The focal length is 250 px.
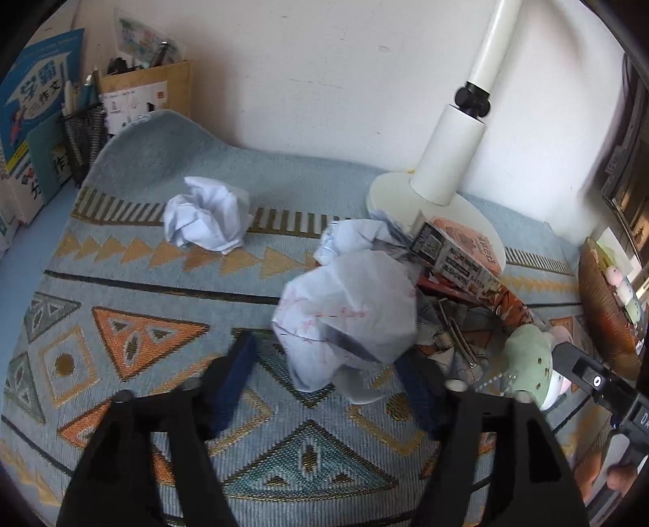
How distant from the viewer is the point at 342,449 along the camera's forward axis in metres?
0.105

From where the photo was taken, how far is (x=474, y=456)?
0.131 feet

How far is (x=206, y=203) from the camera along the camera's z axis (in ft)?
0.495

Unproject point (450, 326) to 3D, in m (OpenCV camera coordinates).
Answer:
(0.091, 0.040, 0.155)

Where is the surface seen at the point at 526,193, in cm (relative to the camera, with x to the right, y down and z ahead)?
(35.0, -12.9, 30.2)

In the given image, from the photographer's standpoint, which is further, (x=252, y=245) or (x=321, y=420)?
(x=252, y=245)

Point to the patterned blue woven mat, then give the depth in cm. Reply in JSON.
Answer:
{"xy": [133, 308], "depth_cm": 13.1}

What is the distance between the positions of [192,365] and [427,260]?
147 millimetres

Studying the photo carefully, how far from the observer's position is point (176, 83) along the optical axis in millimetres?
160

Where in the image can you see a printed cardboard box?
[454,255]

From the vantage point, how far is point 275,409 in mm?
114

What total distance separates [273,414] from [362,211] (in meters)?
0.198

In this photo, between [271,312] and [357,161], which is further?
[357,161]

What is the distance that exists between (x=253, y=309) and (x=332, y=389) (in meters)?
0.068

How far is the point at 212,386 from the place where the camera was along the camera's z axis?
0.071m

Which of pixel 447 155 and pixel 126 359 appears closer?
pixel 126 359

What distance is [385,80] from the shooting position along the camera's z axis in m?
0.223

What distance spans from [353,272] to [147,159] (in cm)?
23.5

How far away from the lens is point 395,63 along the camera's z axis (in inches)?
8.07
